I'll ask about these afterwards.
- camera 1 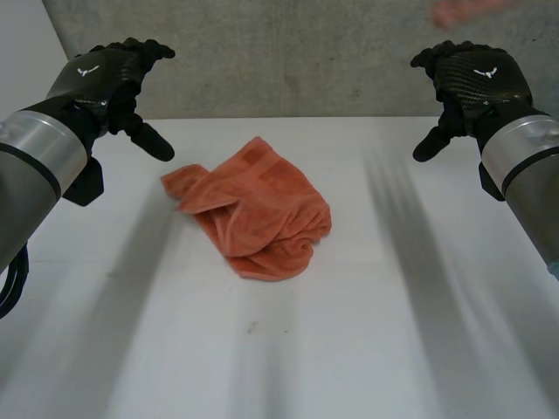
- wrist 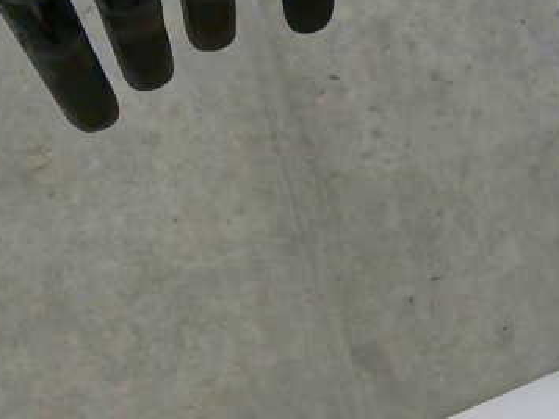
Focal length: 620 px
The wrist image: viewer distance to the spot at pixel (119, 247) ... 64.3 centimetres.
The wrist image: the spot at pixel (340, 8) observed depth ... 71.2 centimetres.
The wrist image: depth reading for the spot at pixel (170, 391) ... 64.7 centimetres.
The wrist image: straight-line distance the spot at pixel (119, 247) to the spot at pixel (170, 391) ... 16.0 centimetres.
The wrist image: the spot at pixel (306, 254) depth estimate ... 68.9 centimetres.
